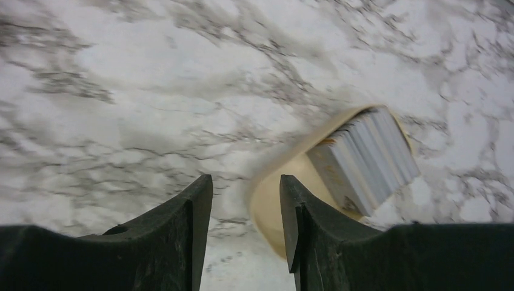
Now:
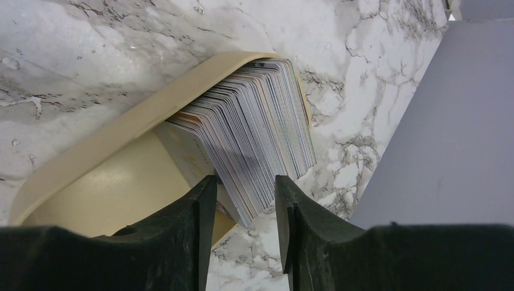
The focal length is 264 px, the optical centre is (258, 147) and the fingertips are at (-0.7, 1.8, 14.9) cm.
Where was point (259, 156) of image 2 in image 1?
[373, 162]
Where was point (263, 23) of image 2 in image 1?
[368, 90]
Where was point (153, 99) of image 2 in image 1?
[308, 137]
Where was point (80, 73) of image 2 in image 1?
[275, 127]
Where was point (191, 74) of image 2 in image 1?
[326, 123]
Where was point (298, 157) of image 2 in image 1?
[402, 166]
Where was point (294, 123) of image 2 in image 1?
[396, 143]
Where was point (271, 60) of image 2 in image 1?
[374, 107]
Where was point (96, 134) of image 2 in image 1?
[281, 156]
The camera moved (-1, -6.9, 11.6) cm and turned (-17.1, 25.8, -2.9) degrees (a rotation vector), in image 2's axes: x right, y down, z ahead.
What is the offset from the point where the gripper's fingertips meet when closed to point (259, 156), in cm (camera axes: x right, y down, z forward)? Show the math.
Match in image 1: (373, 162)
Lens distortion: small
Corrected for the turn = (373, 162) rotated by (17.1, -25.8, 2.9) degrees = (249, 85)
Shift in y = 85 - 156 = -71 px
Pixels from centre = 85 - 147 = -62 px
Depth = (focal length * move down - pixels from centre * move ahead) / shift = (264 * (-6.9) - (-62) * 11.6) / (-71) = (-1821.6 - (-719.2)) / (-71) = -1102.4 / (-71) = 15.5 cm
Right of the camera = (x - centre x) * depth / focal length = (259 - 258) * 15.5 / 264 = 0.1 cm
Down from the camera = (y - centre y) * depth / focal length = (156 - 147) * 15.5 / 264 = 0.5 cm
From the fingertips = (right, down, depth) - fingertips = (0.1, 0.5, 15.5) - (-0.7, 1.8, 14.9) = (0.8, -1.3, 0.6) cm
Would closing now pinch that exact spot? maybe
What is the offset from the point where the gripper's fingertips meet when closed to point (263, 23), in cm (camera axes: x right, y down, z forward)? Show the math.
Match in image 1: (368, 90)
Lens distortion: small, but the shift is too small to rely on once the turn is undone
Estimated depth ~ 19.9 cm
Right of the camera = (x - centre x) * depth / focal length = (263 - 258) * 19.9 / 264 = 0.4 cm
Down from the camera = (y - centre y) * depth / focal length = (23 - 147) * 19.9 / 264 = -9.3 cm
From the fingertips = (right, down, depth) - fingertips = (0.4, -9.3, 19.9) - (-0.7, 1.8, 14.9) = (1.1, -11.1, 5.0) cm
Would closing now pinch that exact spot? no
